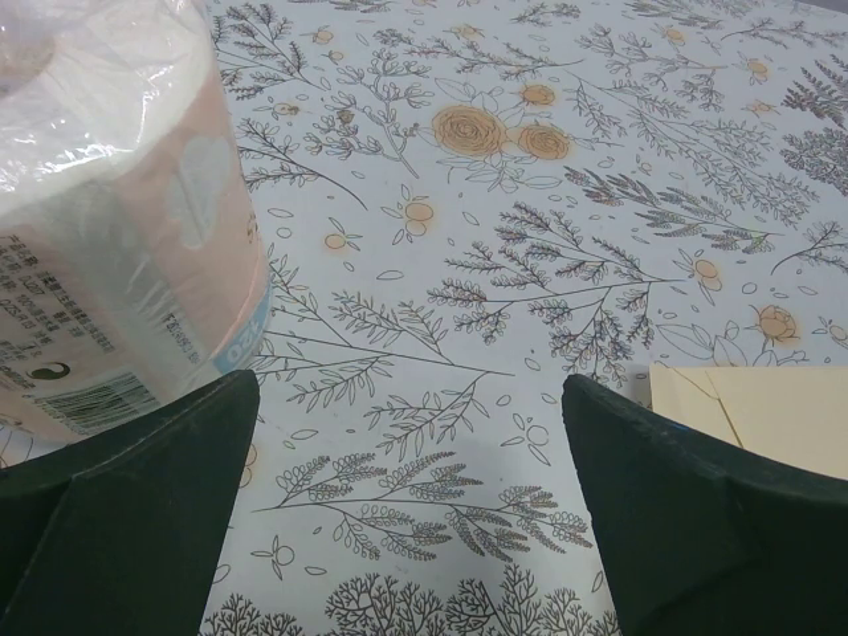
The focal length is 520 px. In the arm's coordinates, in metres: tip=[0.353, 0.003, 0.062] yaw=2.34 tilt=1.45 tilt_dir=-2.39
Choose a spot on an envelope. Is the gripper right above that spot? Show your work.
Envelope: pixel (785, 414)
Spot straight below the gripper: (392, 438)
Gap right in the picture ~ 0.160 m
Gap up in the picture ~ 0.018 m
Picture right, in the arm's axes = (cos(yaw), sin(yaw)) = (cos(2.34), sin(2.34)) = (-0.696, 0.718)
Picture up, in the arm's axes = (-sin(yaw), cos(yaw)) = (-0.718, -0.696)
Move = gap right * picture right + gap up * picture up = 0.160 * (-0.696, 0.718) + 0.018 * (-0.718, -0.696) = (-0.124, 0.102) m
Target = tip + move = (0.353, 0.003) + (-0.124, 0.102) = (0.229, 0.105) m
Distance to move = sqrt((-0.124)**2 + 0.102**2) = 0.161 m
Lined up (within 0.02 m)? 0.161 >= 0.02, so no
